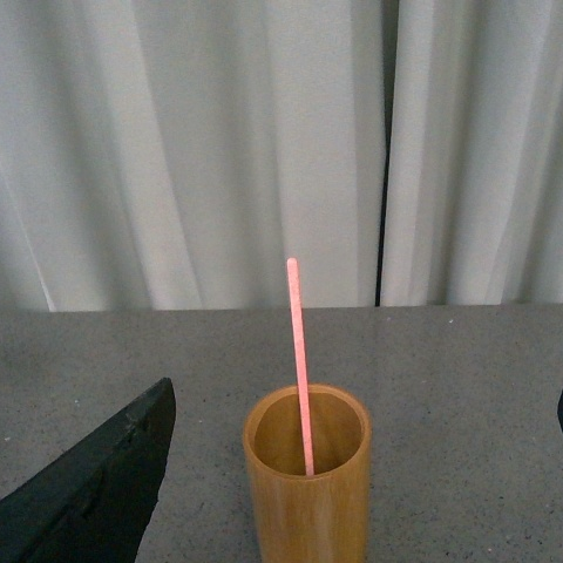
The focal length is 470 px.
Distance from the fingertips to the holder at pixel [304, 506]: 196 millimetres.
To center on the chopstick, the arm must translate left.
